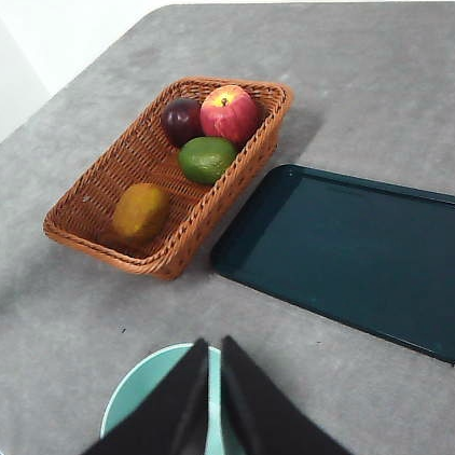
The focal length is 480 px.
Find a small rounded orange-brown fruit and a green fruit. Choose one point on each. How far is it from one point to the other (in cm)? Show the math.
Small rounded orange-brown fruit: at (141, 210), depth ~ 52.6 cm
Green fruit: at (207, 159), depth ~ 53.9 cm
Offset across the image ~ 9.2 cm
Depth offset = 53.9 - 52.6 = 1.3 cm
Straight-line distance = sqrt(offset across the image**2 + depth offset**2) = sqrt(9.2**2 + 1.3**2) = 9.3 cm
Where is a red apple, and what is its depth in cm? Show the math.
Pixel: (229, 113)
Edges: (201, 104), (257, 123)
Span in pixels = sqrt((257 - 201)**2 + (123 - 104)**2) = 59 px
Actual span ~ 7.0 cm
Distance from the camera = focal length * actual span / span in pixels = 480 * 7.0 / 59 = 56.9 cm
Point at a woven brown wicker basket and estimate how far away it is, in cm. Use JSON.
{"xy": [91, 222], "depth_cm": 59.0}
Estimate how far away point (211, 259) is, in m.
0.514
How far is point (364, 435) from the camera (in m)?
0.362
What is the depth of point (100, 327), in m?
0.508
